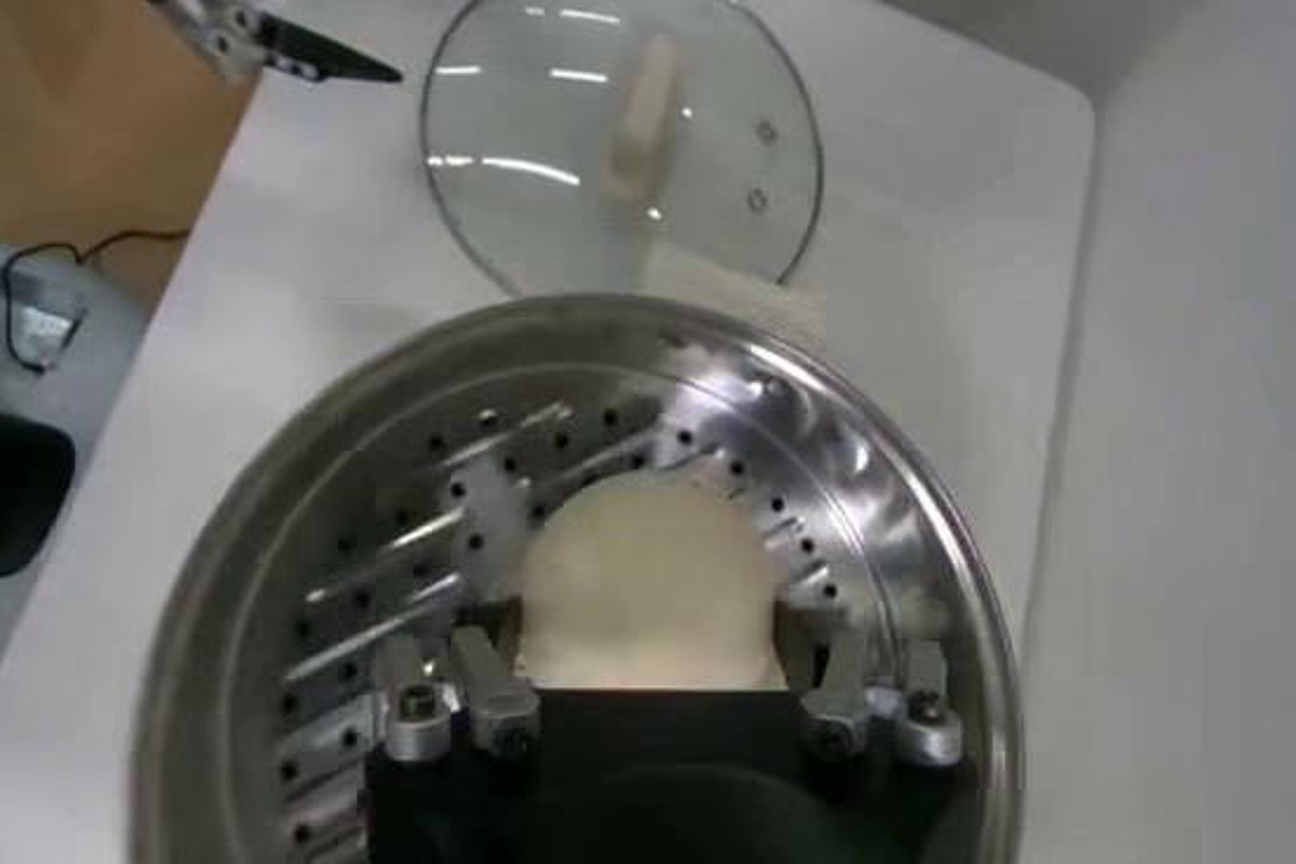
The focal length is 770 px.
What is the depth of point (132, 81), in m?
1.213
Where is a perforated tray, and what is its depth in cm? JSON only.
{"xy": [372, 602], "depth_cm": 30.9}
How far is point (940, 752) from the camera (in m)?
0.145
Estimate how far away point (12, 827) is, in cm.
39.3
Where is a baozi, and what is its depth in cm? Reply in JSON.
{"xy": [649, 576], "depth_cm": 22.3}
